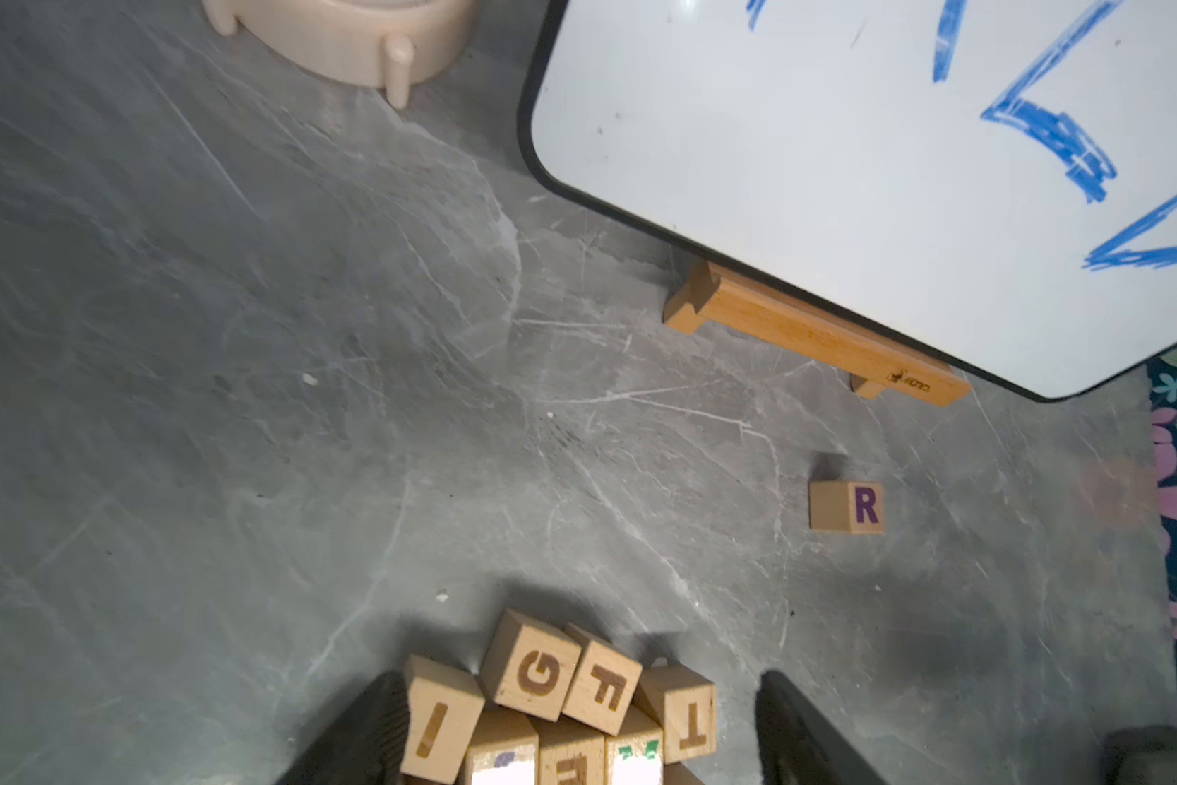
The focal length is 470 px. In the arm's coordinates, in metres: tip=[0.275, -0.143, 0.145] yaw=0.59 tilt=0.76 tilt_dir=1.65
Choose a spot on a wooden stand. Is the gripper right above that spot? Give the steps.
Wooden stand: at (722, 298)
Going straight down, the gripper lands at: (468, 596)
Offset right in the picture ≈ 0.101 m
Offset up in the picture ≈ 0.127 m
Picture right, in the arm's axes = (cos(yaw), sin(yaw)) = (cos(0.59), sin(0.59)) = (0.831, 0.556)
Picture up, in the arm's axes = (-sin(yaw), cos(yaw)) = (-0.556, 0.831)
Move = offset right · picture right + offset up · picture up = 0.101 · (0.831, 0.556) + 0.127 · (-0.556, 0.831) = (0.013, 0.162) m
Target = tip + move = (0.275, -0.143) + (0.013, 0.162) = (0.288, 0.019) m
Distance to move = √(0.013² + 0.162²) = 0.163 m
Lined up (within 0.02 m)? 0.163 ≥ 0.02, so no
